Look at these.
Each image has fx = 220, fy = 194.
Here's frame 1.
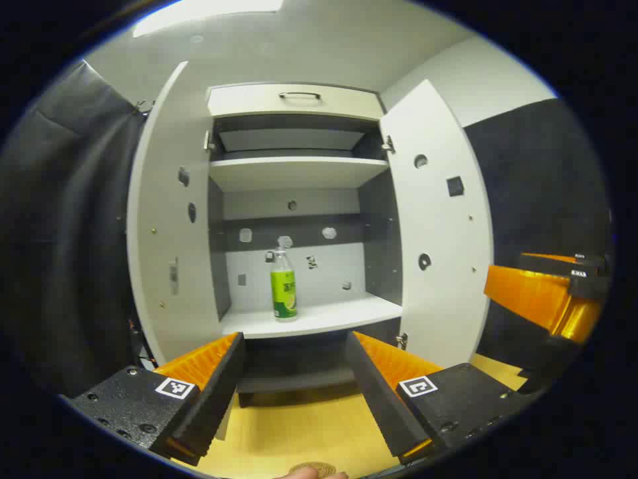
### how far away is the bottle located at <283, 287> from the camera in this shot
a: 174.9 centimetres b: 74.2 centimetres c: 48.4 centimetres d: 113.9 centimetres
c

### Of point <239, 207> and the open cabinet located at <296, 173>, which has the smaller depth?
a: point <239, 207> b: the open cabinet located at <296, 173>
b

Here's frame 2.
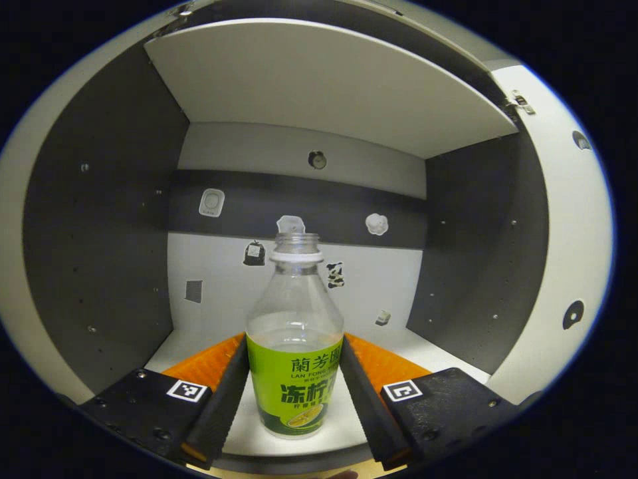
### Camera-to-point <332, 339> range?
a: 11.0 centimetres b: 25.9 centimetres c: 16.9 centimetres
a

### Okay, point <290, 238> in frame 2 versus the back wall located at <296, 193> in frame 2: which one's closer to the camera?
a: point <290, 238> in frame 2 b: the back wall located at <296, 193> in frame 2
a

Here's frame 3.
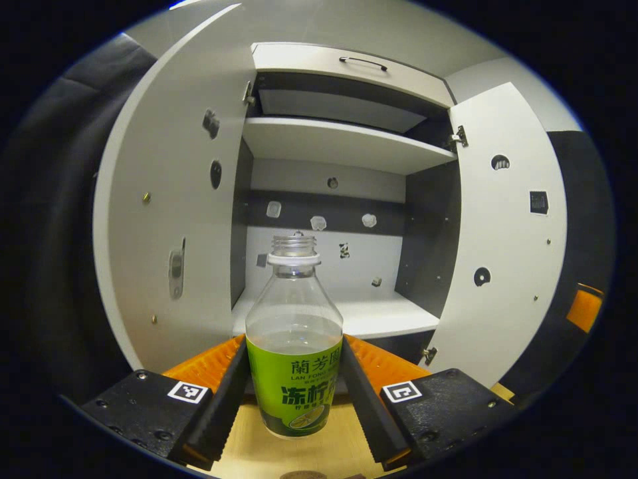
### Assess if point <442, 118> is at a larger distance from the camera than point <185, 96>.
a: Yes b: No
a

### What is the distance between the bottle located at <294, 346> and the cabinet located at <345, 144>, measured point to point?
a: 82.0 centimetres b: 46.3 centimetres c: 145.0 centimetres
b

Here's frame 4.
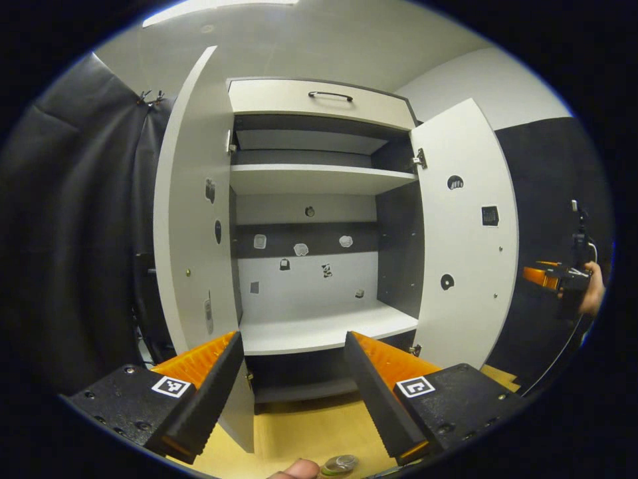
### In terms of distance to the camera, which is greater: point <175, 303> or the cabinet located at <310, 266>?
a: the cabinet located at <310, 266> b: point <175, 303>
a

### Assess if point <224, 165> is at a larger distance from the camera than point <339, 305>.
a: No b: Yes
a

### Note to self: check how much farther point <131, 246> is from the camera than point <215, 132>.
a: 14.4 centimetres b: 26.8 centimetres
b

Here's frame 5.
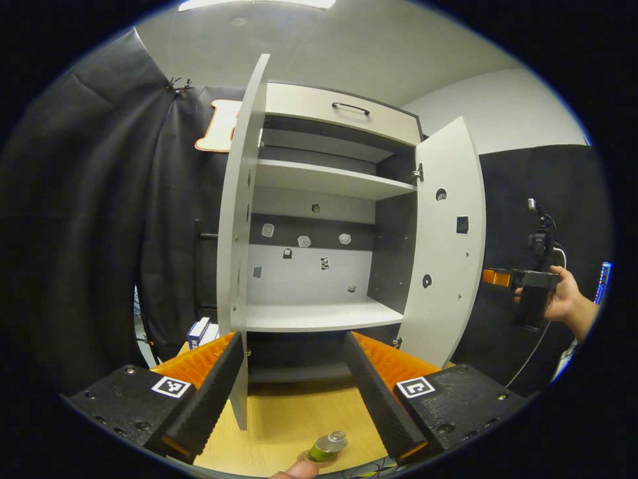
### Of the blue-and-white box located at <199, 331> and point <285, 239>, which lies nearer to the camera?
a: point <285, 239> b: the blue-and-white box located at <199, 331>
b

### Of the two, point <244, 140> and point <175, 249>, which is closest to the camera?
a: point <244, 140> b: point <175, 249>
a

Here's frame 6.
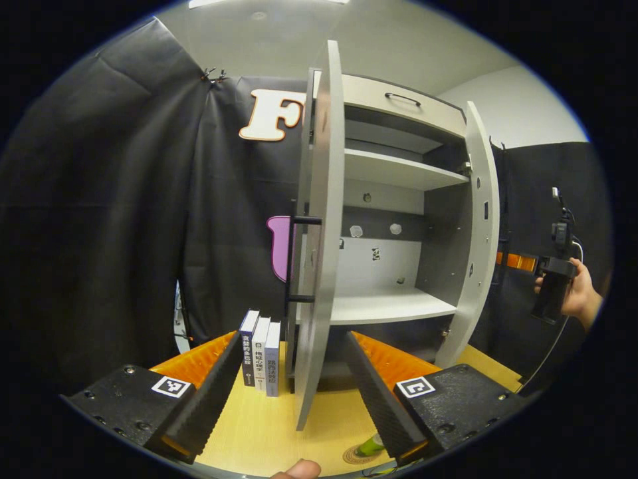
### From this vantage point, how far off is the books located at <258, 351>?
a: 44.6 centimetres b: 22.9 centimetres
a

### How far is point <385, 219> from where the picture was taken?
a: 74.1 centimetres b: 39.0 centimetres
a

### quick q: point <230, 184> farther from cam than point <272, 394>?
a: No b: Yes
b

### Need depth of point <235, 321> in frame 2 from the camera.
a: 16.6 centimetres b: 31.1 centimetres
b

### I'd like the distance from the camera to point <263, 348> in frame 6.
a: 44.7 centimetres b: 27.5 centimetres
a

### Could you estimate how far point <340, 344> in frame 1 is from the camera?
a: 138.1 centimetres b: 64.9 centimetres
b

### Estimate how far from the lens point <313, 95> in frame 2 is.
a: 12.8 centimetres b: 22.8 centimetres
b

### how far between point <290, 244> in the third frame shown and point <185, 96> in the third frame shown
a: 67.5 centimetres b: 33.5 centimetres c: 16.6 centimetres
c

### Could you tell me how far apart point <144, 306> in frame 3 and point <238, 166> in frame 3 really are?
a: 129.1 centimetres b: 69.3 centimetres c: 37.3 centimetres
c

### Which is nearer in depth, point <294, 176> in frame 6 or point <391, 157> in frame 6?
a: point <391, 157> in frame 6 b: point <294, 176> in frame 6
a

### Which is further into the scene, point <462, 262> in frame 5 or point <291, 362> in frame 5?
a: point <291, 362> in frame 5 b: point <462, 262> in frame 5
a

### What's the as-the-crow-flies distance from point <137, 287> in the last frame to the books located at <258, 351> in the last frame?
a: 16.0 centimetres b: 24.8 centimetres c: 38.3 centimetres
c

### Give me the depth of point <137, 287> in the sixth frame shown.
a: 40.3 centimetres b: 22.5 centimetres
a

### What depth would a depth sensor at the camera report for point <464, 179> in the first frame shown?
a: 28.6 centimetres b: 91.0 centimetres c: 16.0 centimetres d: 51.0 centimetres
a

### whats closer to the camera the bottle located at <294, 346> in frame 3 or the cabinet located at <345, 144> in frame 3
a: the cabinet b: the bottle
b

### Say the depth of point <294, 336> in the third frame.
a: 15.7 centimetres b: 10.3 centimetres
b

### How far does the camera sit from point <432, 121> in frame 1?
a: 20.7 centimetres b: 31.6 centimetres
b

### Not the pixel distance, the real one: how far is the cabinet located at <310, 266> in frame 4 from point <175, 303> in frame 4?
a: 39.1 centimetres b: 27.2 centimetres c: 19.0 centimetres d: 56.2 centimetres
d

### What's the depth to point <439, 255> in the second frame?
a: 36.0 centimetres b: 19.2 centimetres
a

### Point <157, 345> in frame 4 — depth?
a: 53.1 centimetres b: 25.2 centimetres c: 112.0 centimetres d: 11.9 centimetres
a

